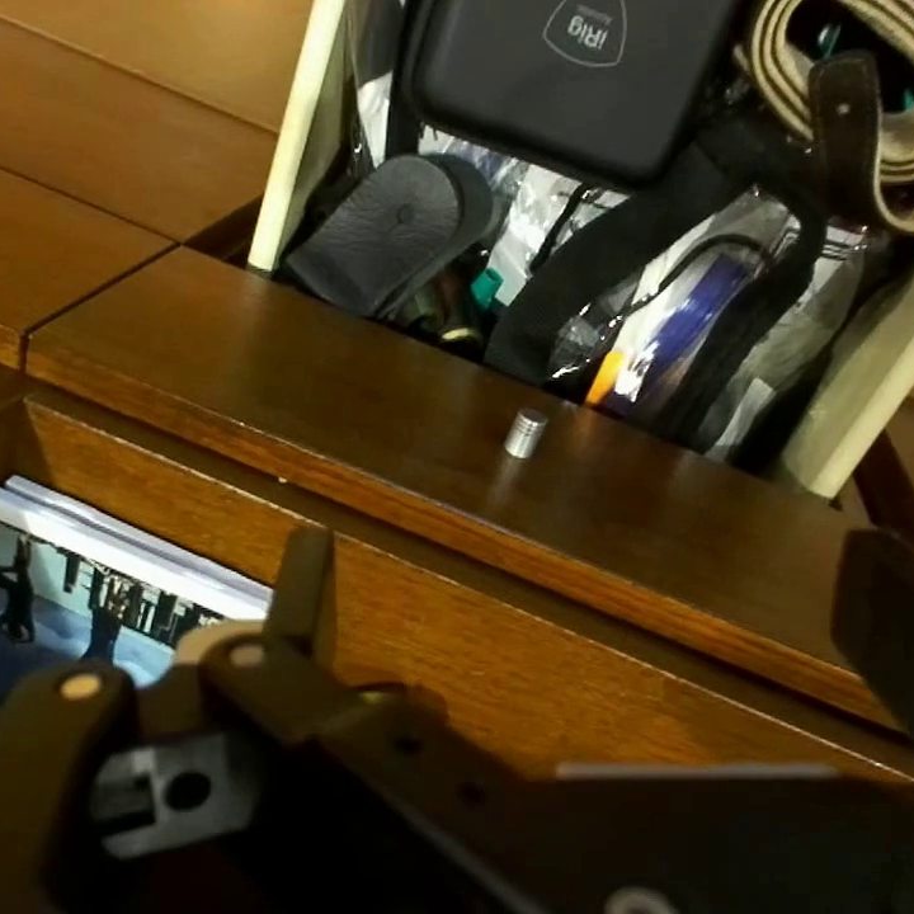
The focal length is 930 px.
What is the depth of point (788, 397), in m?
0.47
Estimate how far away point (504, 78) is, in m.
0.37
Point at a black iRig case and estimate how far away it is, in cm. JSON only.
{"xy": [564, 80], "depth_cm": 37.5}
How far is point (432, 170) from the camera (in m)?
0.43
